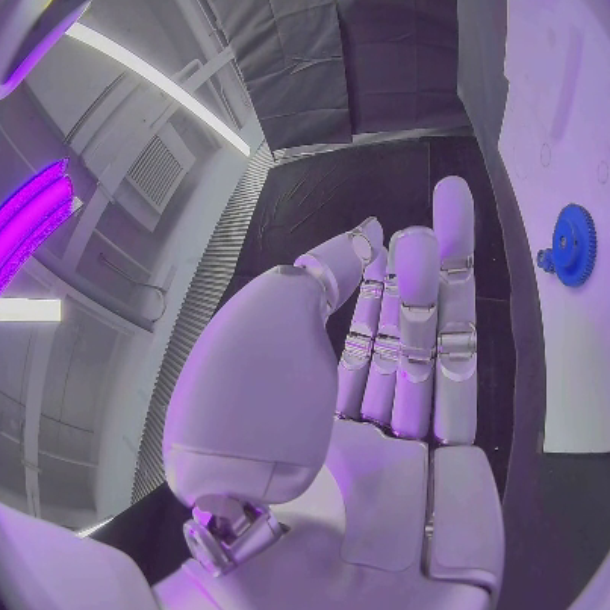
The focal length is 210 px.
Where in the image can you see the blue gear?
(571, 245)

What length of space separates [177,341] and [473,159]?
5.806ft

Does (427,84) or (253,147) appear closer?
(427,84)

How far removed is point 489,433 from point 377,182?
93.5 centimetres

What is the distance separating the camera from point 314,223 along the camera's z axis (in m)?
0.944

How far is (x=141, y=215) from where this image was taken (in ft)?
4.367

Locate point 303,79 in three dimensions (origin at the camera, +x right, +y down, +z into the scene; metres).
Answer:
(-0.026, -0.972, 0.855)

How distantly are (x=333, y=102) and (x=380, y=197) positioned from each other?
1.802 ft

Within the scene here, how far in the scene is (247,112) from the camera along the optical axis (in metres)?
2.111

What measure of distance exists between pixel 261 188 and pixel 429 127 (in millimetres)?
1078

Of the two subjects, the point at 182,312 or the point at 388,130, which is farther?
the point at 182,312

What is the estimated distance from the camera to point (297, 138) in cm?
115.9

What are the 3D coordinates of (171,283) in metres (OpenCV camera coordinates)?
(-0.950, -0.116, 1.298)

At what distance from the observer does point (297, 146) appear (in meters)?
1.202

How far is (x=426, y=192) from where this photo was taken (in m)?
0.748

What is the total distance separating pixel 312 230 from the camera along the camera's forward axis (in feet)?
3.053

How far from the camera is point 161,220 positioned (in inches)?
58.33

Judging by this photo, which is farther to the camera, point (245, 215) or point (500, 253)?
point (245, 215)
